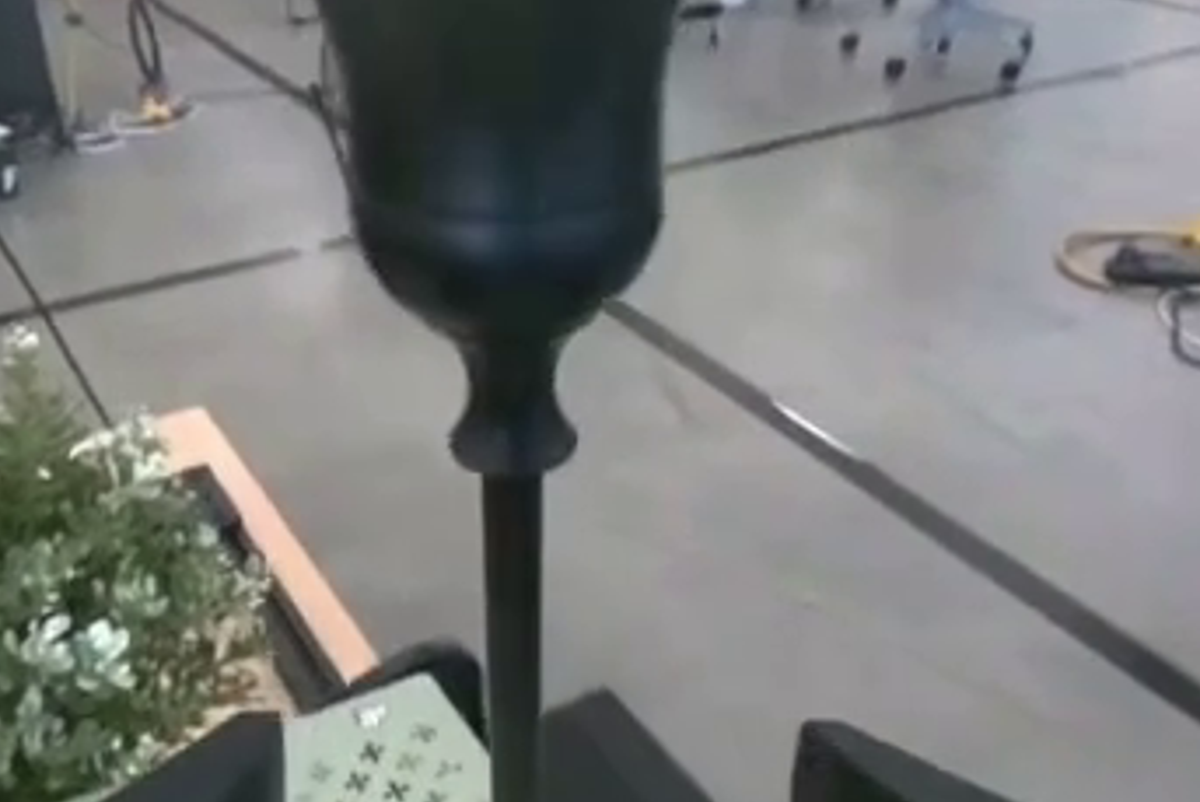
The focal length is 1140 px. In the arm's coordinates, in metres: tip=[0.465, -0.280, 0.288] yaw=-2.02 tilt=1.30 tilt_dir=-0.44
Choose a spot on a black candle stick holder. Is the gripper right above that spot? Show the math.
Black candle stick holder: at (498, 33)
Going straight down, the gripper lands at: (543, 762)
Error right in the picture ≈ -0.005 m
Error up in the picture ≈ 0.003 m
Picture right, in the arm's axes = (cos(yaw), sin(yaw)) = (cos(-2.02), sin(-2.02)) = (-0.434, -0.901)
Picture up, in the arm's axes = (-sin(yaw), cos(yaw)) = (0.901, -0.434)
Move = error right · picture right + error up · picture up = -0.005 · (-0.434, -0.901) + 0.003 · (0.901, -0.434) = (0.005, 0.003) m
Target = tip + move = (0.465, -0.280) + (0.005, 0.003) = (0.470, -0.277) m
Distance to move = √(0.005² + 0.003²) = 0.006 m
Lined up (within 0.02 m)? 0.006 < 0.02, so yes
